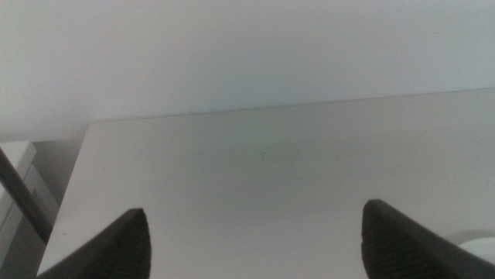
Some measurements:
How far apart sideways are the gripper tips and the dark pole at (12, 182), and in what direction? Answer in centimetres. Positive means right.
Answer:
-27.6
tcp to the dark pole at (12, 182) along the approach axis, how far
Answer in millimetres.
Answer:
264
